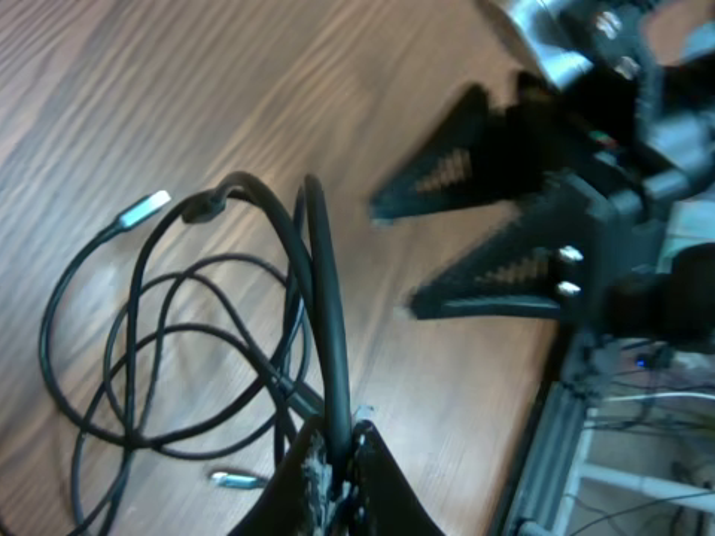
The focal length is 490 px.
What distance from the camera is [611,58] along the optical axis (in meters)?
0.167

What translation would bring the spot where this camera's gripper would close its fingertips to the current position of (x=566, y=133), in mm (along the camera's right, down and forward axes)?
(86, -87, 98)

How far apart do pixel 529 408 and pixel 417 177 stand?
329 millimetres

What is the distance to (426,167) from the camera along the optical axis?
0.236 m

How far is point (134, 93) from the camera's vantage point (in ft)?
1.058

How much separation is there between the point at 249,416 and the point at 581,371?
0.332 m

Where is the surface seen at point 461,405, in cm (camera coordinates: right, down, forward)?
(9.2, 12.3, 43.3)

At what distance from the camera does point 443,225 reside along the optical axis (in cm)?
44.8

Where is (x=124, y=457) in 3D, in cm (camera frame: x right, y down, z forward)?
(-14.4, 11.7, 29.4)

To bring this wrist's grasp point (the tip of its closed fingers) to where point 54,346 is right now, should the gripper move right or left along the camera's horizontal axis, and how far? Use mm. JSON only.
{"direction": "left", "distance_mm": 177}

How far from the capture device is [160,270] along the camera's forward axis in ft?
1.042

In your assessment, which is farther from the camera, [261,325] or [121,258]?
[261,325]

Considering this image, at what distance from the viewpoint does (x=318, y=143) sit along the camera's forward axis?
0.391m

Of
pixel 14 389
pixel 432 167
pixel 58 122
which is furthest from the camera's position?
pixel 58 122

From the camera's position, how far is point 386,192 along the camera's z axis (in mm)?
241

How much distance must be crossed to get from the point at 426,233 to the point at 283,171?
0.465ft

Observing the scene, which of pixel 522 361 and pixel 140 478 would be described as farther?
pixel 522 361

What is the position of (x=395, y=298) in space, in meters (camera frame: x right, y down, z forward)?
(0.032, 0.026, 0.411)

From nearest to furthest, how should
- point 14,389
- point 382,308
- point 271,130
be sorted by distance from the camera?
point 14,389 → point 271,130 → point 382,308

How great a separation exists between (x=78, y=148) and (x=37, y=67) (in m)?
0.054

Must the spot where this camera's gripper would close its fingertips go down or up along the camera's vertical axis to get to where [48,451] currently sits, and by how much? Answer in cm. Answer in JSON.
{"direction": "down", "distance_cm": 7.3}

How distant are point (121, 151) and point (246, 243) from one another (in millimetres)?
102

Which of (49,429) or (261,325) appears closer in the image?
(49,429)

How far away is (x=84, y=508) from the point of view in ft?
0.918

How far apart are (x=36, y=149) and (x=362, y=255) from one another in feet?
0.777

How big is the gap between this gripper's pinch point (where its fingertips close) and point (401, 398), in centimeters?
31.9

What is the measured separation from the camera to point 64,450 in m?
0.278
